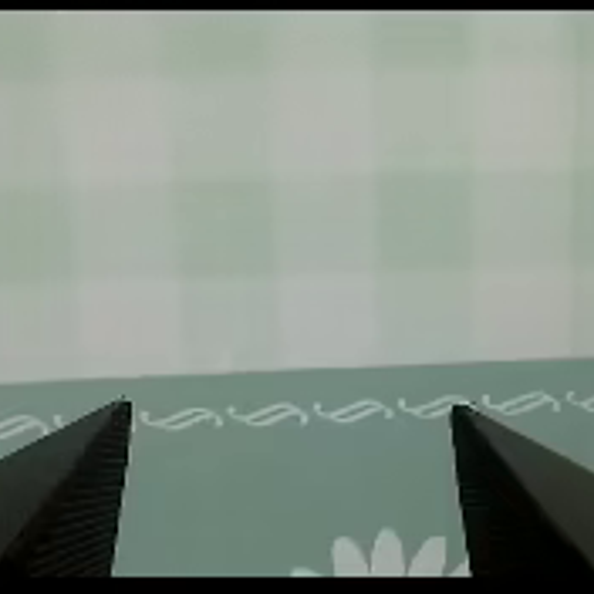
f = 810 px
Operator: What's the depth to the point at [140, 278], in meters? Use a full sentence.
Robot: In camera coordinates, the point at [140, 278] has a depth of 0.322 meters.
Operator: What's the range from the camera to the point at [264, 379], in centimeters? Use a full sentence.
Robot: From the lens, the point at [264, 379] is about 33.0 centimeters away.
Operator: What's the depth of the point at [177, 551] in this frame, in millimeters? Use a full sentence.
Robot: The depth of the point at [177, 551] is 337 millimeters.
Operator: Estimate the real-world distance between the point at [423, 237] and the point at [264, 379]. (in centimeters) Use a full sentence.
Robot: The 3D distance between the point at [423, 237] and the point at [264, 379] comes to 8.6 centimeters.
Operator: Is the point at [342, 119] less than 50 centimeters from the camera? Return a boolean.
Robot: True
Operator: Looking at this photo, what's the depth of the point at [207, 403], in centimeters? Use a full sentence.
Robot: The distance between the lens and the point at [207, 403] is 33.0 centimeters.
